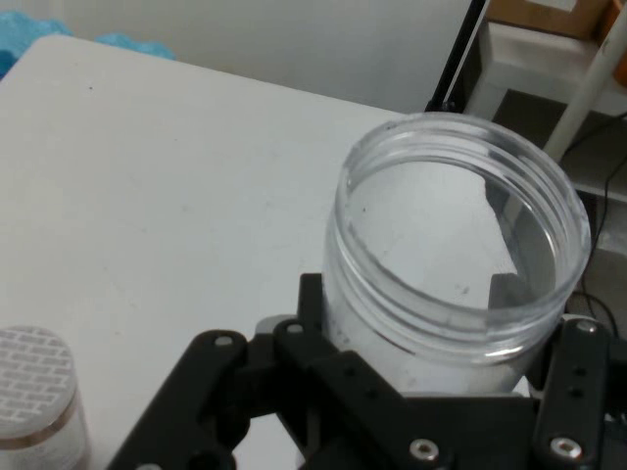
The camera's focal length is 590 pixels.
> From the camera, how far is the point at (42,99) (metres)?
0.679 m.
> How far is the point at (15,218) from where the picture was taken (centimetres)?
56.1 cm.
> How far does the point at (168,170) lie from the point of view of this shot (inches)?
25.3 in.
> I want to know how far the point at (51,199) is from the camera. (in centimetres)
58.6 cm.
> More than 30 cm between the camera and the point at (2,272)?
Yes.
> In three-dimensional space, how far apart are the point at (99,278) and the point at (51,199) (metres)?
0.110 m.
